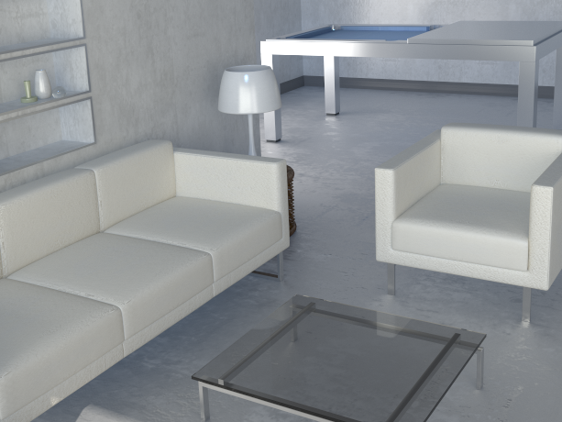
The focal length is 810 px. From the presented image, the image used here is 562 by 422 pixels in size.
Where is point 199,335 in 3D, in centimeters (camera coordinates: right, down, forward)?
(-34, 52, 344)

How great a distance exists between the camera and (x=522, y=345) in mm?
3278

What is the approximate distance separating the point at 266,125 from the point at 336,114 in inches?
43.9

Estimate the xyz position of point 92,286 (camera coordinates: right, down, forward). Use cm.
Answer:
(-70, 28, 302)

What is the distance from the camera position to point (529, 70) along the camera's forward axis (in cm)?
540

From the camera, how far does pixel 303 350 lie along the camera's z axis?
114 inches

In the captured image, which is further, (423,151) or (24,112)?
(423,151)

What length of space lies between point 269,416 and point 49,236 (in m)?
1.20

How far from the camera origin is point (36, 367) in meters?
2.54

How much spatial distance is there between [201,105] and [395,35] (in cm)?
251

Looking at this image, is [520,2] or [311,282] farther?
[520,2]

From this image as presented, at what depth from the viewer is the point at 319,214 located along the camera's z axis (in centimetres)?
485

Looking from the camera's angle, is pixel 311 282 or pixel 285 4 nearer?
pixel 311 282

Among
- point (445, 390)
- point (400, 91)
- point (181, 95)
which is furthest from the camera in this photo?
point (400, 91)

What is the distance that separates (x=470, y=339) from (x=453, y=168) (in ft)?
4.26

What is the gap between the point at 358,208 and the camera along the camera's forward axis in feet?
16.2

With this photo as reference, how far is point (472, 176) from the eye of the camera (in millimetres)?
3996

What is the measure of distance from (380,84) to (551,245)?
5424 millimetres

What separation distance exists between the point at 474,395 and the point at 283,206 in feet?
4.25

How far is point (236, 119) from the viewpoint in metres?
4.91

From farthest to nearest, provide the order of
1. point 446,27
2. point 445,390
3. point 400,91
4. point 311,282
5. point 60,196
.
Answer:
point 400,91 > point 446,27 > point 311,282 > point 60,196 > point 445,390

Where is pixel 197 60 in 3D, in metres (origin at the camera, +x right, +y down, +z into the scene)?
(-0.47, -0.84, 4.48)

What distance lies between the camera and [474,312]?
3.57m
